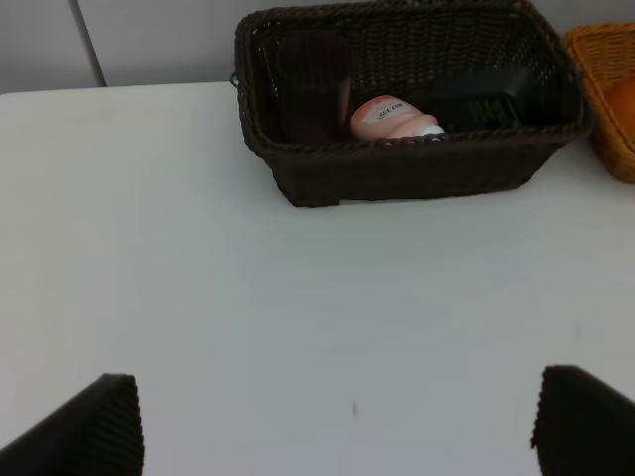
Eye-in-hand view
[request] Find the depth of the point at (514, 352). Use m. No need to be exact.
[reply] It's about 0.50 meters away.
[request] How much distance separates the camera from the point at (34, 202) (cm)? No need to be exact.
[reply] 57 centimeters.
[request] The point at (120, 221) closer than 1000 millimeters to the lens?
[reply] yes
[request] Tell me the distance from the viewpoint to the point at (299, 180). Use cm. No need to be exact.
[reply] 53 centimeters.
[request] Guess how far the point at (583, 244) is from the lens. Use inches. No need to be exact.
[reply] Somewhere near 22 inches.
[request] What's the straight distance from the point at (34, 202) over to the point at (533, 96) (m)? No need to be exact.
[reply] Straight line: 0.46 meters.
